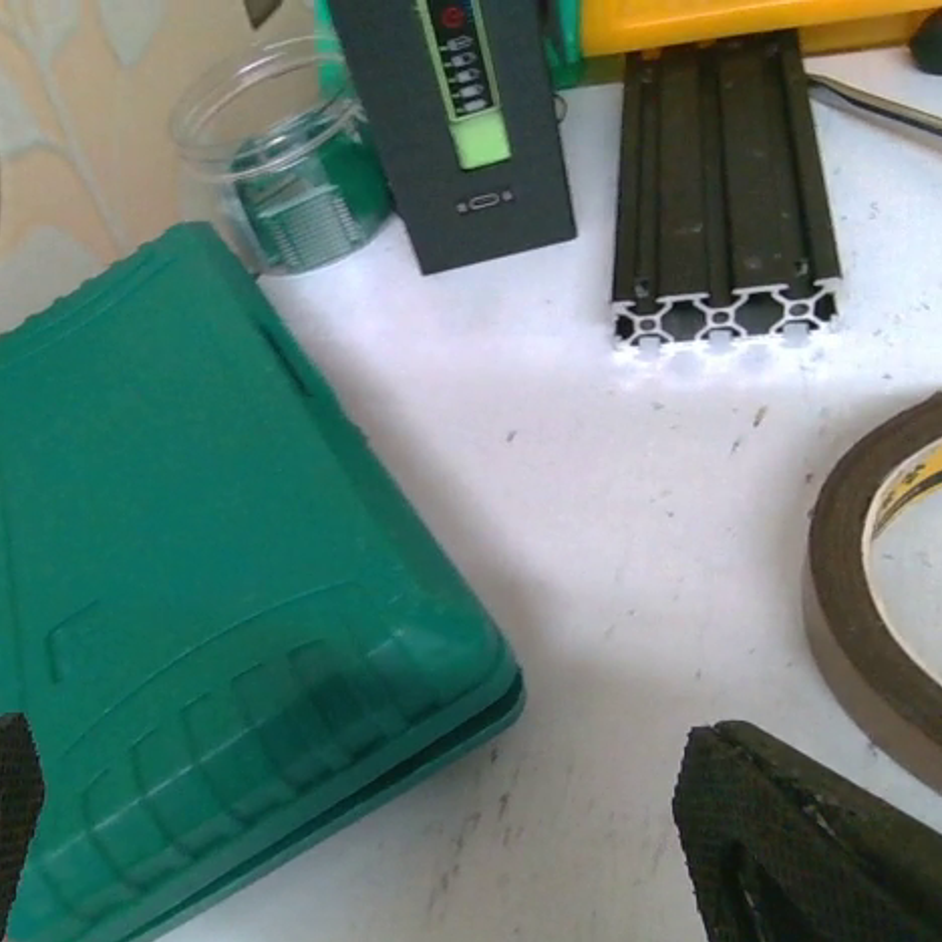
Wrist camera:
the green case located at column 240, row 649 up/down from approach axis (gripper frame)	Down: 3cm
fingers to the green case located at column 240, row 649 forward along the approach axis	7cm
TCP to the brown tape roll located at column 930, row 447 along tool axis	9cm
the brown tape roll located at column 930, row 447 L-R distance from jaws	Right: 13cm
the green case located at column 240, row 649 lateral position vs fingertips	Left: 3cm
